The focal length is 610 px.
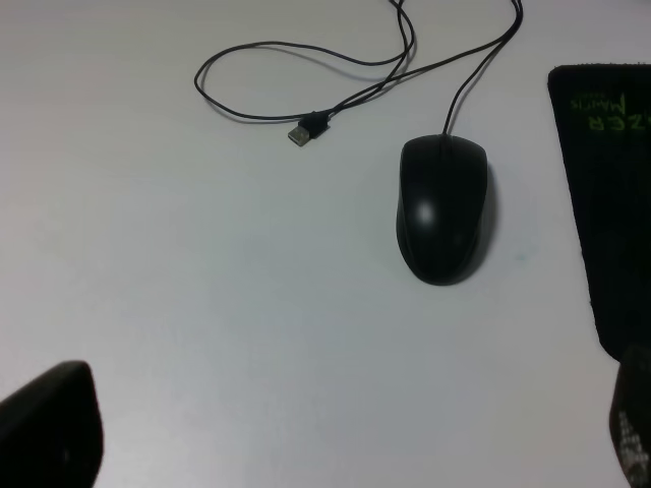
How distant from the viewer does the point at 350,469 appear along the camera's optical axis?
0.34 m

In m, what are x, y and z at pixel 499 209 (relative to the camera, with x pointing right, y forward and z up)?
(0.115, 0.423, 0.026)

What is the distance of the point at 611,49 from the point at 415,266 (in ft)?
0.89

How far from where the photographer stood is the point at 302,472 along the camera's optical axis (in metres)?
0.34

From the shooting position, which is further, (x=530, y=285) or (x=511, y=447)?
(x=530, y=285)

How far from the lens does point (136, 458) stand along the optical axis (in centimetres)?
9.4

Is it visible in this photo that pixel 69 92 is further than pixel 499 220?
Yes

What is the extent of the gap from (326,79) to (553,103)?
0.575 feet

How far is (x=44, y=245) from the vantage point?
416 mm

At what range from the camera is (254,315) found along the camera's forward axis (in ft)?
1.26

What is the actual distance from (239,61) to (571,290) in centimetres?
30.8

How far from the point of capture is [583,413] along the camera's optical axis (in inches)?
4.44

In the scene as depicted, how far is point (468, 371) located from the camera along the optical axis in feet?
1.19

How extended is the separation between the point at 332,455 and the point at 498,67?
0.33 metres

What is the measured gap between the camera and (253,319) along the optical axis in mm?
383

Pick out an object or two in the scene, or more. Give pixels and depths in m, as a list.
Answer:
- mouse (442,205): 0.373 m

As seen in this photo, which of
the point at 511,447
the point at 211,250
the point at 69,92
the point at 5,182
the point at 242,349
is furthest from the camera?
the point at 69,92

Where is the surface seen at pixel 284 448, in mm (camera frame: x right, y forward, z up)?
(-26, 342, -111)
